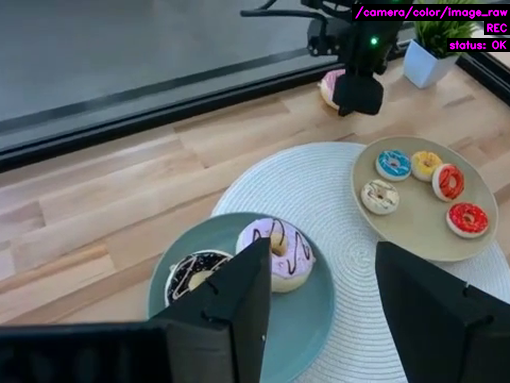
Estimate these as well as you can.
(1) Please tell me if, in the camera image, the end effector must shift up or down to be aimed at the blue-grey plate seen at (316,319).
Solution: Down.
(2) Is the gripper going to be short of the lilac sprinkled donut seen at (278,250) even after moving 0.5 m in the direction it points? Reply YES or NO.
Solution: NO.
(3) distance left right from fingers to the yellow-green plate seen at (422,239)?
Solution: 0.144 m to the right.
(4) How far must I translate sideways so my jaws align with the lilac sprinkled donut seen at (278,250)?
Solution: 0.029 m to the left.
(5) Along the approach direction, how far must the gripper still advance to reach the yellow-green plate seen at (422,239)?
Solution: 0.286 m.
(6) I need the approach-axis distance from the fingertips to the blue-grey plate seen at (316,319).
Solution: 0.192 m.
